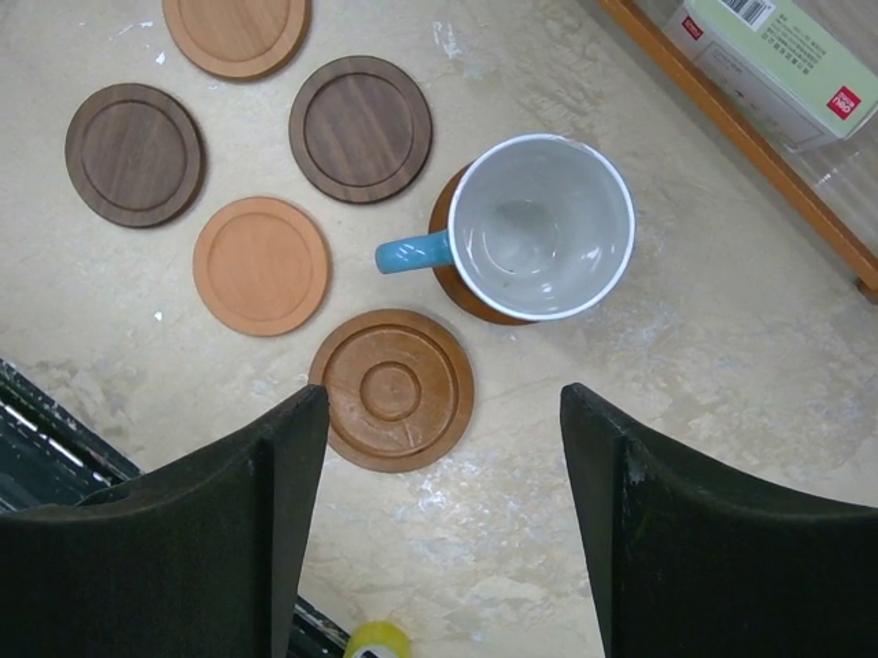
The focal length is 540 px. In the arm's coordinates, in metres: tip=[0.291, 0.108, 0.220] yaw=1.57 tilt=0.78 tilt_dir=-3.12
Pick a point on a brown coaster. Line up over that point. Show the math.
Brown coaster: pixel (394, 370)
Going straight down, the gripper lands at: (454, 325)
Gap right in the picture ≈ -0.040 m
Gap up in the picture ≈ -0.030 m
Picture right, in the arm's axes = (cos(yaw), sin(yaw)) = (cos(1.57), sin(1.57)) = (0.001, 1.000)
Picture up, in the arm's axes = (-sin(yaw), cos(yaw)) = (-1.000, 0.001)
Move = gap right * picture right + gap up * picture up = -0.040 * (0.001, 1.000) + (-0.030) * (-1.000, 0.001) = (0.030, -0.040) m
Target = tip + move = (0.291, 0.108) + (0.030, -0.040) = (0.321, 0.068) m
Distance to move = sqrt(0.030^2 + (-0.040)^2) = 0.050 m
Lined up to begin with (within 0.02 m)? 0.050 >= 0.02, so no
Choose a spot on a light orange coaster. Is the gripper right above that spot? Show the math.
Light orange coaster: pixel (261, 263)
Going straight down, the gripper lands at: (454, 325)
Gap right in the picture ≈ -0.125 m
Gap up in the picture ≈ 0.041 m
Picture right, in the arm's axes = (cos(yaw), sin(yaw)) = (cos(1.57), sin(1.57)) = (0.001, 1.000)
Picture up, in the arm's axes = (-sin(yaw), cos(yaw)) = (-1.000, 0.001)
Move = gap right * picture right + gap up * picture up = -0.125 * (0.001, 1.000) + 0.041 * (-1.000, 0.001) = (-0.041, -0.125) m
Target = tip + move = (0.291, 0.108) + (-0.041, -0.125) = (0.250, -0.017) m
Distance to move = sqrt((-0.041)^2 + (-0.125)^2) = 0.132 m
Lined up (within 0.02 m)? 0.132 >= 0.02, so no
